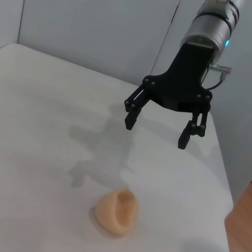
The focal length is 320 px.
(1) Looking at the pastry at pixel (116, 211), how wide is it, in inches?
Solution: ~2.2 in.
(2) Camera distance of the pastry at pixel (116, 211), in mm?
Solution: ~441 mm.
